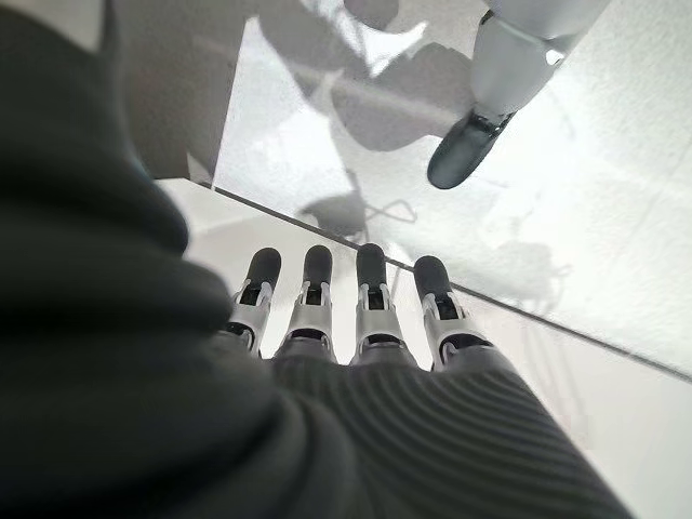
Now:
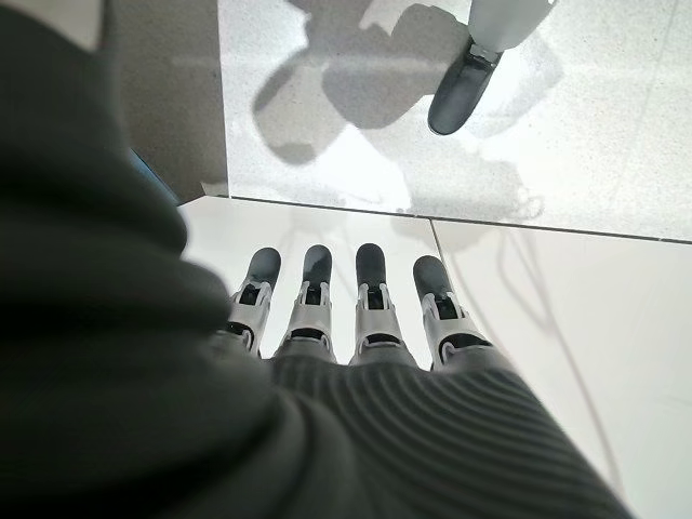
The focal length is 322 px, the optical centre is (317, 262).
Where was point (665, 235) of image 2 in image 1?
[636, 351]
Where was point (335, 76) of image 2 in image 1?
[346, 100]
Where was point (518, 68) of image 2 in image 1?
[525, 143]
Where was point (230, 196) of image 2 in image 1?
[214, 186]
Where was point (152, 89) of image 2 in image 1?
[167, 60]
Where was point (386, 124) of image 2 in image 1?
[383, 160]
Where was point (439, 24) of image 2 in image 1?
[459, 77]
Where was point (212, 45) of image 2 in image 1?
[234, 35]
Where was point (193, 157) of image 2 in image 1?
[186, 137]
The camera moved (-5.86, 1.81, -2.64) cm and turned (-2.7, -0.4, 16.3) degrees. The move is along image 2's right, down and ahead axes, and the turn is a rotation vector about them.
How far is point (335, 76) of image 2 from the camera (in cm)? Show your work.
Same point in image 1: (346, 100)
Lens distortion: small
With the camera's turn undone = (346, 100) rotated by (2.7, 0.4, -16.3) degrees = (299, 79)
Shift in x = 299 - 335 = -36 px
Pixels from centre = 299 - 317 = -18 px
Depth = (focal length * move right - pixels from centre * move ahead) / shift = (322 * (-5.86) - (-18) * (-2.64)) / (-36) = (-1886.92 - 47.52) / (-36) = -1934.44 / (-36) = 53.7 cm
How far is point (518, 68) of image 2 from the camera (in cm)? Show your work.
Same point in image 1: (525, 143)
Lens distortion: small
With the camera's turn undone = (525, 143) rotated by (2.7, 0.4, -16.3) degrees = (488, 69)
Shift in x = 488 - 518 = -30 px
Pixels from centre = 488 - 317 = 171 px
Depth = (focal length * move right - pixels from centre * move ahead) / shift = (322 * (-5.86) - 171 * (-2.64)) / (-30) = (-1886.92 - (-451.44)) / (-30) = -1435.48 / (-30) = 47.8 cm
